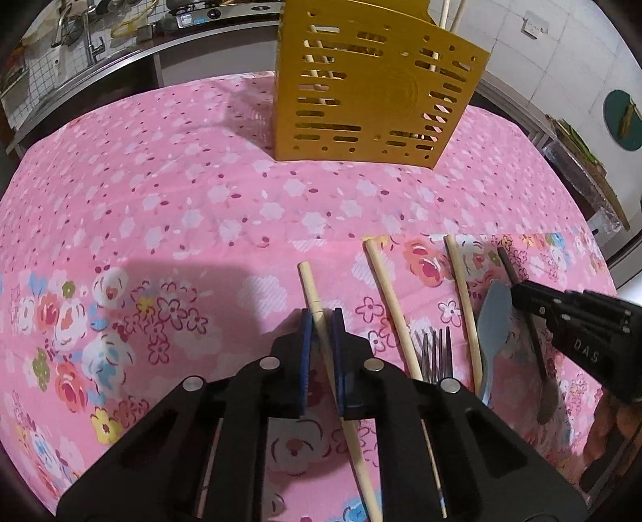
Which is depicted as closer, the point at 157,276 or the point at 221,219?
the point at 157,276

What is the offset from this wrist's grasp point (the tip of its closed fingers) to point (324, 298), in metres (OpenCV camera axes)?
(0.002, -0.012, 0.002)

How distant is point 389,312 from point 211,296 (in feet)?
0.32

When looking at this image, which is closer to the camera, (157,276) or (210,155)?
(157,276)

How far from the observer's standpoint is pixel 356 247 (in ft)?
0.49

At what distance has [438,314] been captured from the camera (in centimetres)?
13.7

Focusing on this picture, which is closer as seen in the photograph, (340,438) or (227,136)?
(340,438)

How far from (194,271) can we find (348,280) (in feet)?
0.29

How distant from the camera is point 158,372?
97 millimetres

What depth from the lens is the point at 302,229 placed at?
0.15m

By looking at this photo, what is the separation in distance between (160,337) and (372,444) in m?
0.12

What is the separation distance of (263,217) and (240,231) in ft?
0.06

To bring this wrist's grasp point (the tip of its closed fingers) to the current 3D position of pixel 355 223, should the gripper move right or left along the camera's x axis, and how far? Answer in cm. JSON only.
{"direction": "right", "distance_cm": 2.3}

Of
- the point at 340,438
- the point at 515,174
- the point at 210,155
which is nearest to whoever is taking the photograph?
the point at 340,438

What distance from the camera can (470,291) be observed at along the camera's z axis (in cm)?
14.8

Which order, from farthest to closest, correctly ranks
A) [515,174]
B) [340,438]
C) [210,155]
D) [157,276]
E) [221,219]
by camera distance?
[515,174] → [210,155] → [221,219] → [157,276] → [340,438]

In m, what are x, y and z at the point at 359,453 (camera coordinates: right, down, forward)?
(0.019, 0.098, 0.093)

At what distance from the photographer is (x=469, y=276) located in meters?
0.15

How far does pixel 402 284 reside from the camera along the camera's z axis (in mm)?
143

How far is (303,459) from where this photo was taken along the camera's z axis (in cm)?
8.9

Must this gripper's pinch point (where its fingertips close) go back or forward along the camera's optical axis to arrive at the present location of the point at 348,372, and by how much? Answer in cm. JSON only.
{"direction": "back", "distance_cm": 5.5}

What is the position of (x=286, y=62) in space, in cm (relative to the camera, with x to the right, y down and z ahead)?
(-2.1, -11.6, 11.5)

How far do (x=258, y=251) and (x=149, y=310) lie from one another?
73 mm

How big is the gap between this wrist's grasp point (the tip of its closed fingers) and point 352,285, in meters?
0.03

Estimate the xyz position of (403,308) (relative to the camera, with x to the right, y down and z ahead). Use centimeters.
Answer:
(4.8, 3.0, 13.6)

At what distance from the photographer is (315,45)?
10.7cm

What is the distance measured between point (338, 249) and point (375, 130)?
0.10m
